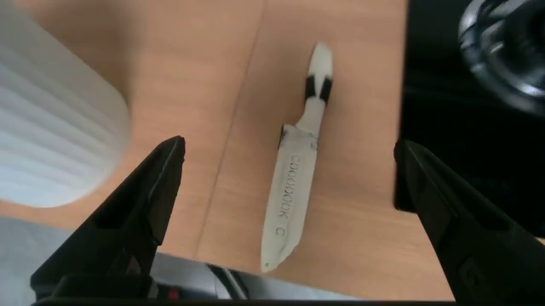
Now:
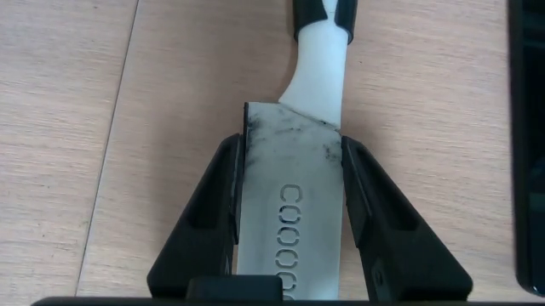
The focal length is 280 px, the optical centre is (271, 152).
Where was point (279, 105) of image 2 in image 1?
[295, 127]
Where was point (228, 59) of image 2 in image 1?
[277, 108]
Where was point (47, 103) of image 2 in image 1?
[202, 122]
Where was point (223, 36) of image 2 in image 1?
[275, 99]
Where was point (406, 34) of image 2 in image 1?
[359, 101]
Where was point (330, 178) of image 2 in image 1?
[313, 156]
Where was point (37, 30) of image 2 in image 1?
[200, 93]
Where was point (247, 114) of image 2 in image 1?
[283, 129]
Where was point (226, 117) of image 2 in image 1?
[274, 132]
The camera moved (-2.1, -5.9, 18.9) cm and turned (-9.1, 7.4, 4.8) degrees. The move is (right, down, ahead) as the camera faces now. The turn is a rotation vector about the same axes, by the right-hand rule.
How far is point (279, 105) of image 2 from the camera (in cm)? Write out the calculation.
In image 1: (295, 127)
Lens distortion: small
With the camera's turn undone = (295, 127) rotated by (9.1, -7.4, -4.8) degrees = (255, 81)
Parallax in x = 255 - 279 = -24 px
Pixels from centre = 255 - 271 = -16 px
Depth = (focal length * move right - pixels from centre * move ahead) / parallax = (280 * (-2.1) - (-16) * 18.9) / (-24) = (-588 - (-302.4)) / (-24) = -285.6 / (-24) = 11.9 cm
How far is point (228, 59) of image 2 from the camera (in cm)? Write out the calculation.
In image 1: (277, 108)
Lens distortion: small
With the camera's turn undone = (277, 108) rotated by (9.1, -7.4, -4.8) degrees = (234, 62)
Parallax in x = 234 - 228 = 6 px, too small to triangulate
Depth ≈ 15.8 cm
